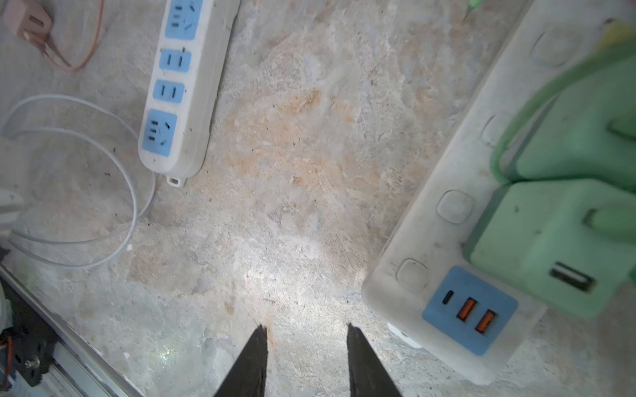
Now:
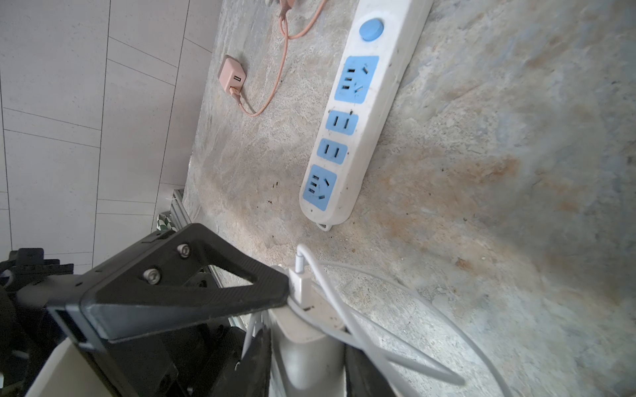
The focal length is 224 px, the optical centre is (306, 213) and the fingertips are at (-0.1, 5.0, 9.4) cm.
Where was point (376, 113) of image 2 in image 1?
[209, 52]
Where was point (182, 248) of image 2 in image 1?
out of view
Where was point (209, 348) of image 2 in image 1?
out of view
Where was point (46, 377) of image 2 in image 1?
out of view
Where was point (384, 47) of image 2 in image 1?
out of view
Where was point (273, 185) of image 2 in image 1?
[110, 153]
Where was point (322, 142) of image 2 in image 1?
[157, 83]
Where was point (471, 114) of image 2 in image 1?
[287, 57]
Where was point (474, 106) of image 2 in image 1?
[288, 51]
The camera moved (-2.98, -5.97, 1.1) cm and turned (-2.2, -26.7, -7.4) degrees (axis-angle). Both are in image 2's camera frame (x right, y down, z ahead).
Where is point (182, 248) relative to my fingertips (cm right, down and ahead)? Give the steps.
In image 1: out of view, so can't triangulate
Estimated depth ≈ 12.2 cm
Right of the camera ≈ -6.8 cm
Down from the camera ≈ 1.7 cm
Offset = (right, down, depth) − fingertips = (-6.8, 1.7, 12.2) − (-0.1, 5.0, 9.4) = (-6.7, -3.3, 2.8) cm
If I closed now, would that point be between the fingertips? no
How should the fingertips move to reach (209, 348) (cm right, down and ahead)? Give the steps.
In image 1: out of view, so can't triangulate
Estimated depth ≈ 16.0 cm
Right of the camera ≈ -6.9 cm
Down from the camera ≈ 9.0 cm
Offset = (right, down, depth) − fingertips = (-6.9, 9.0, 16.0) − (-0.1, 5.0, 9.4) = (-6.8, 4.0, 6.6) cm
If I closed now, would that point be between the fingertips? no
